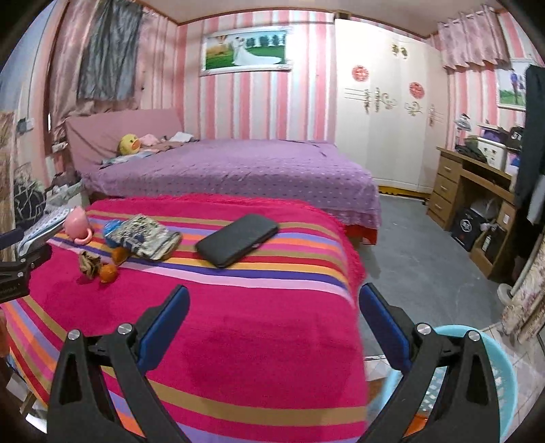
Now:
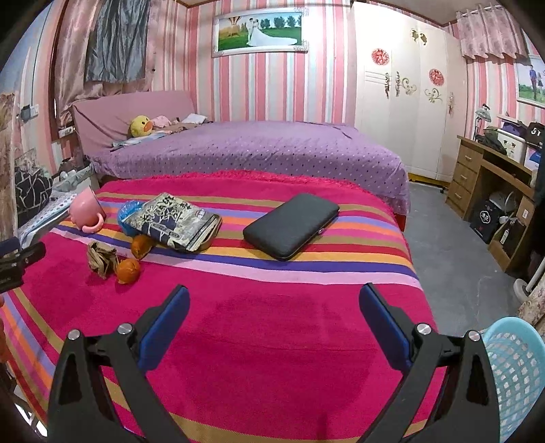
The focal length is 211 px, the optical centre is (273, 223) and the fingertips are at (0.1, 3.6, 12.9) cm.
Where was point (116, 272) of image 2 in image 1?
[100, 274]
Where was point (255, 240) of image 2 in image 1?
[203, 252]
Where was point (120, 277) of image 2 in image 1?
[102, 277]
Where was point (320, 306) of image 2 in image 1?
[240, 303]
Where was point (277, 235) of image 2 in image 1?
[219, 249]
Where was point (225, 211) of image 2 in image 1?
[185, 229]
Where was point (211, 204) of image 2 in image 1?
[175, 223]
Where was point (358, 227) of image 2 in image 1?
[291, 242]
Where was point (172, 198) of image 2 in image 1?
[144, 218]
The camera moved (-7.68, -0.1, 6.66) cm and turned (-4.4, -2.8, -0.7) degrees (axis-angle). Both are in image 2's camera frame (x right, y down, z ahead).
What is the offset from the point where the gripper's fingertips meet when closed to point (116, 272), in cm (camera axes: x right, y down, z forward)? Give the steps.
Match in image 1: (100, 274)
Lens distortion: too large to triangulate
Estimated depth ≈ 20.0 cm
Right of the camera ≈ -19.3 cm
Down from the camera ≈ 6.0 cm
Offset = (right, down, depth) - fingertips = (-19.3, 6.0, 20.0) - (0.1, 3.6, 12.9) = (-19.4, 2.4, 7.1) cm
Between the fingers? no
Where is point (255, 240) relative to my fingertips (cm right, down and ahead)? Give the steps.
Match in image 1: (203, 252)
Lens distortion: too large to triangulate
Estimated depth ≈ 27.0 cm
Right of the camera = (x - centre x) · depth / focal length = (255 - 273) · 27.0 / 211 = -2.3 cm
Down from the camera = (y - centre y) · depth / focal length = (240 - 223) · 27.0 / 211 = 2.2 cm
Offset = (right, down, depth) - fingertips = (-2.3, 2.2, 27.0) - (0.1, 3.6, 12.9) = (-2.4, -1.4, 14.1) cm
Between the fingers? no
